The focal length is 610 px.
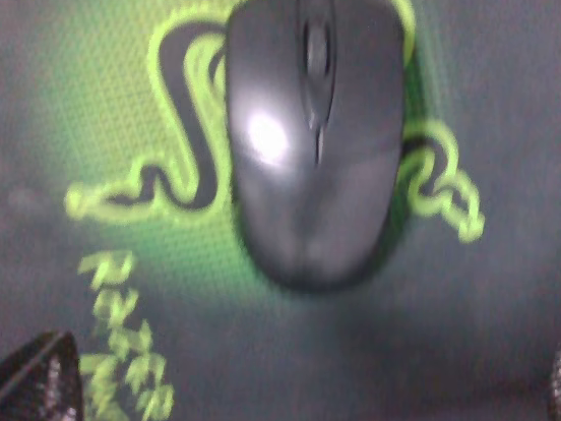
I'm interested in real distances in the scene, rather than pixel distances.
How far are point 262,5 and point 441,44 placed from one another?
66mm

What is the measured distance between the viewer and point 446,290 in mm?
236

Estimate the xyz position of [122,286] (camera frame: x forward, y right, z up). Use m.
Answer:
(0.231, -0.059, -0.028)

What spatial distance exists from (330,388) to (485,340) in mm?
64

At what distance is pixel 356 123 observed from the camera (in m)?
0.190

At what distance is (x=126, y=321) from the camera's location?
9.21 inches

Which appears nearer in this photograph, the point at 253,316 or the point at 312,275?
the point at 312,275

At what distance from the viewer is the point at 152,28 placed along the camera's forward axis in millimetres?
212

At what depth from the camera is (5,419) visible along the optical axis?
0.092 m

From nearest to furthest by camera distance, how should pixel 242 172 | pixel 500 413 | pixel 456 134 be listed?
pixel 242 172 < pixel 456 134 < pixel 500 413

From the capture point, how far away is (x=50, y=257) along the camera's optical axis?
227mm

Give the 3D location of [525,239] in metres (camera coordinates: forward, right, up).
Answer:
(0.233, 0.094, -0.011)

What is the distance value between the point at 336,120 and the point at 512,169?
7.9 cm

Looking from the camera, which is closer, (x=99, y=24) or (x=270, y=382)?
(x=99, y=24)

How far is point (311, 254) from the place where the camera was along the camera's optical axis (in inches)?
8.02

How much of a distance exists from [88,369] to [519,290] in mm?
169

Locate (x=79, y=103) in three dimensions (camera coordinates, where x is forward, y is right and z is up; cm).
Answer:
(21.6, -7.0, 3.7)

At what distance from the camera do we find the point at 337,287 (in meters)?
0.227

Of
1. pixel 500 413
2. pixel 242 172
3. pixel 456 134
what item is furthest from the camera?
pixel 500 413

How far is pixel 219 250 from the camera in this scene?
22.9cm

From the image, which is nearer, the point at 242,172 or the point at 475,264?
the point at 242,172

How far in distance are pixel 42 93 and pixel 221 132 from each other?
0.062 m

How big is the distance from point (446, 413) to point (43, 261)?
0.169m
